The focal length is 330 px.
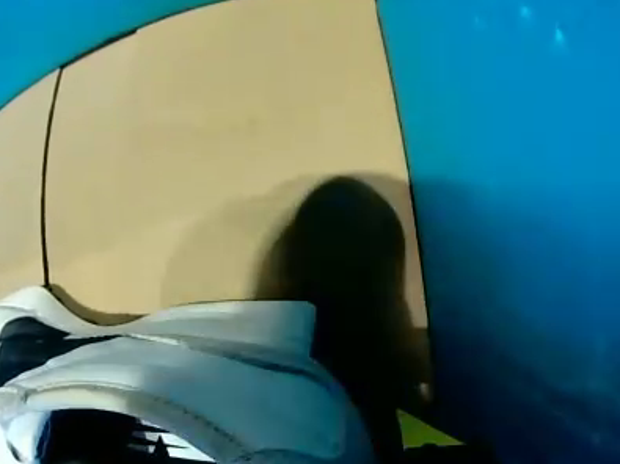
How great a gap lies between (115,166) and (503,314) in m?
0.187

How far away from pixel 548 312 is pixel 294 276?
107mm

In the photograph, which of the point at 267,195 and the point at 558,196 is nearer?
the point at 558,196

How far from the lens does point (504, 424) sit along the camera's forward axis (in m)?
0.078

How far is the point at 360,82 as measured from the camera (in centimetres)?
15.6

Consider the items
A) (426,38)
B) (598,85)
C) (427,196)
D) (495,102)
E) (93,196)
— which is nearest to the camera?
(598,85)

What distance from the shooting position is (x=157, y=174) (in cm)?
15.3

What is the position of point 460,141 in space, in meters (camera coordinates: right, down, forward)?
(0.047, -0.031, 0.097)

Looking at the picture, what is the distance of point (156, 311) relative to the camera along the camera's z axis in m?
0.146

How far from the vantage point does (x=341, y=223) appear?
0.489 feet

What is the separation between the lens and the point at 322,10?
0.162 metres

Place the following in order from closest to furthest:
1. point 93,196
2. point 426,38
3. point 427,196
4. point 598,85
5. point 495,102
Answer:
point 598,85
point 495,102
point 426,38
point 427,196
point 93,196

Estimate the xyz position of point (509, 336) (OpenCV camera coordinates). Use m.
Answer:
(0.056, 0.028, 0.078)

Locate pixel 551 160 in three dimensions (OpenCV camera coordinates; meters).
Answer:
(0.050, -0.018, 0.056)

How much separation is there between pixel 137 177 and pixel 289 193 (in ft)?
0.266

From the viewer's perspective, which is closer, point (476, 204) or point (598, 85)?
point (598, 85)

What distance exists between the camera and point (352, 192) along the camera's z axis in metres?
0.151

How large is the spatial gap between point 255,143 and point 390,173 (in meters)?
0.065

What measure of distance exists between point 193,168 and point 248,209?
0.118 feet

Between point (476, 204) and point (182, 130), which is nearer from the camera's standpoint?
point (476, 204)

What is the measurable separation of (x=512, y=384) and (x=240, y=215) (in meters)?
0.128

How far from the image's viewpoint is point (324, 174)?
15.1 cm

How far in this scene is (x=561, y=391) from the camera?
0.053 metres
